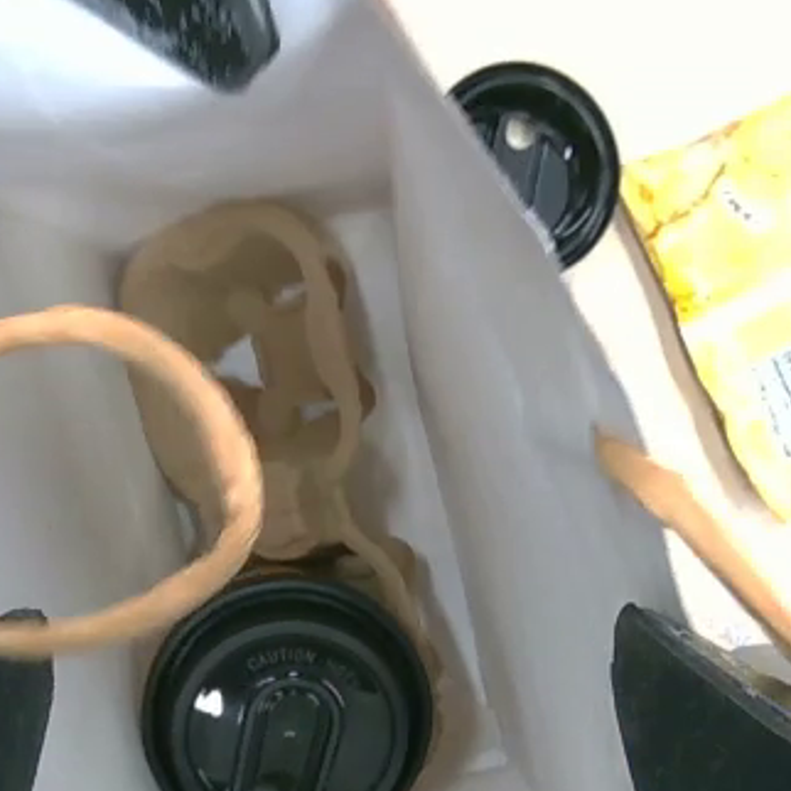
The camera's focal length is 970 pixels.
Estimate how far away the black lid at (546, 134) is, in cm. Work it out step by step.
Actual span ≈ 7.9 cm
Endpoints: (501, 65), (605, 223)
Apparent span = √((605 − 501)² + (223 − 65)²) = 189 px
Distance = focal length × actual span / apparent span = 970 × 7.9 / 189 = 40.5 cm
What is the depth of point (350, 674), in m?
0.277
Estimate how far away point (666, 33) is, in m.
0.440
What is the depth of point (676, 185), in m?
0.419
